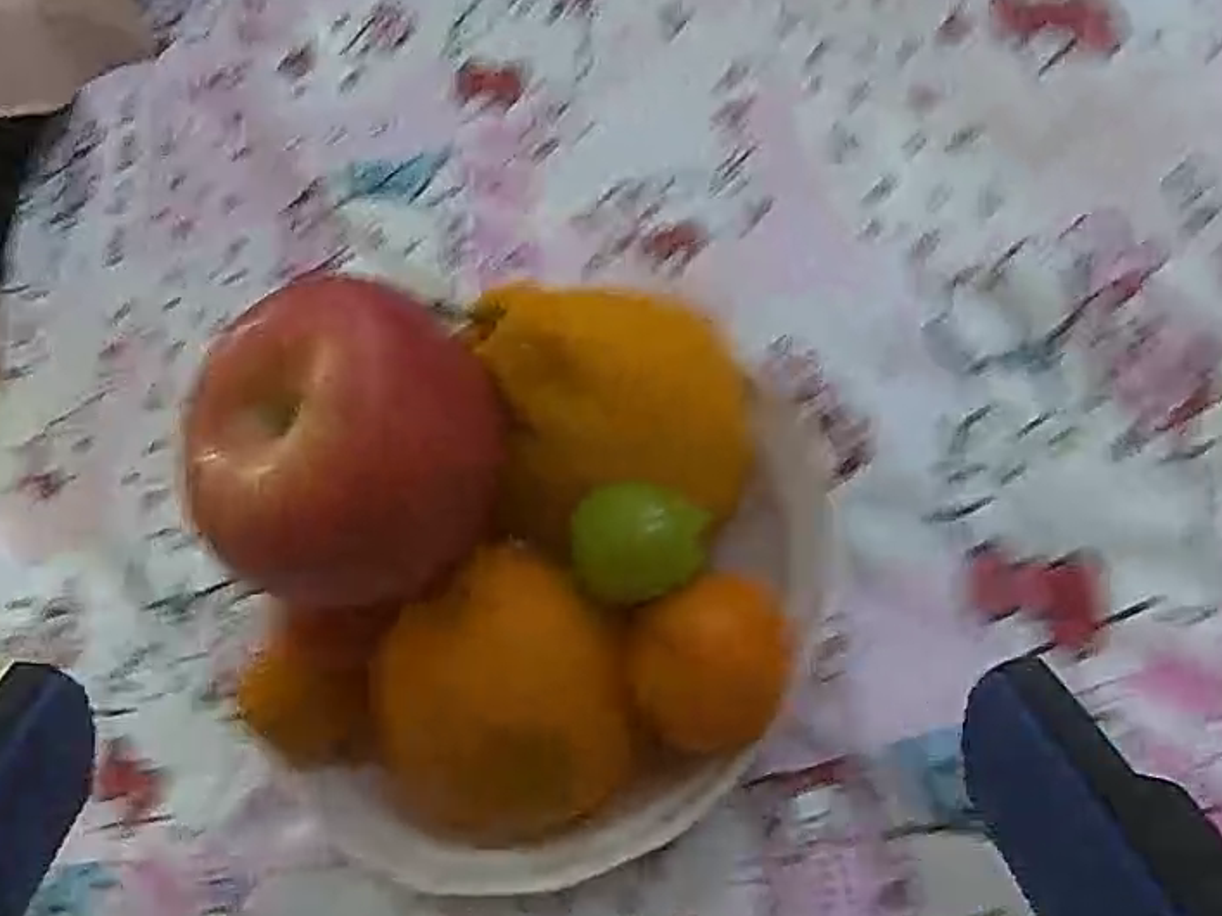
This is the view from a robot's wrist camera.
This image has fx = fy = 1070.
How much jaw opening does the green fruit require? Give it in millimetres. 34 mm
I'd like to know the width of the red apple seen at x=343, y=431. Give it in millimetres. 78 mm
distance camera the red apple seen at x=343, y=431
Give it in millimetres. 233 mm
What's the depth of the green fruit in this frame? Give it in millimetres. 262 mm
